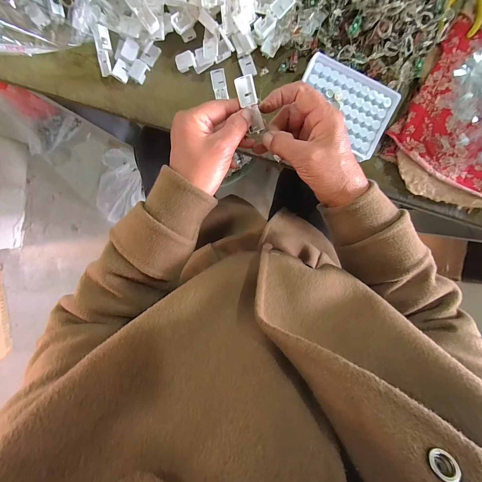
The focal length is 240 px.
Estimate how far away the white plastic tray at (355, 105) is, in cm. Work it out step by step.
Endpoints: (301, 78), (388, 123)
Actual size: about 13.2 cm
Apparent size = sqrt((388 - 301)^2 + (123 - 78)^2) = 98 px
Distance from the camera = focal length * actual size / apparent size = 240 * 13.2 / 98 = 32.3 cm
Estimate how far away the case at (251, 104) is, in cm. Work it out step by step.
Endpoints: (242, 76), (256, 133)
Actual size: about 6.4 cm
Apparent size = sqrt((256 - 242)^2 + (133 - 76)^2) = 59 px
Distance from the camera = focal length * actual size / apparent size = 240 * 6.4 / 59 = 26.0 cm
